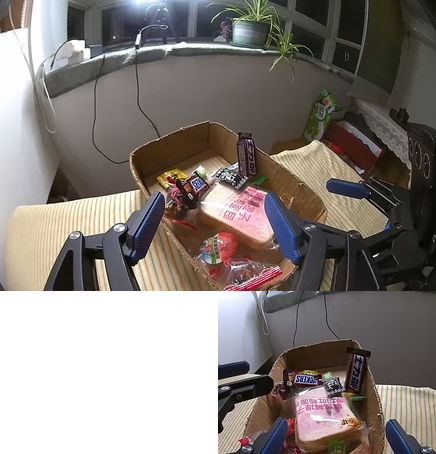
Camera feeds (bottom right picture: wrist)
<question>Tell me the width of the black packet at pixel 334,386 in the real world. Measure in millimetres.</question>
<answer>About 25 mm.</answer>
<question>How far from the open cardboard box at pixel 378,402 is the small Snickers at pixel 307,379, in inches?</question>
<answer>I'd say 5.2 in.</answer>
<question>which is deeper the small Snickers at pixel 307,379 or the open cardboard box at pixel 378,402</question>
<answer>Probably the small Snickers.</answer>
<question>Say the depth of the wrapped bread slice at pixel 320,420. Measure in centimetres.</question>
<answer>Somewhere near 18.0 cm.</answer>
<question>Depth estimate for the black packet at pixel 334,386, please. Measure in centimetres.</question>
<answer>Somewhere near 22.2 cm.</answer>
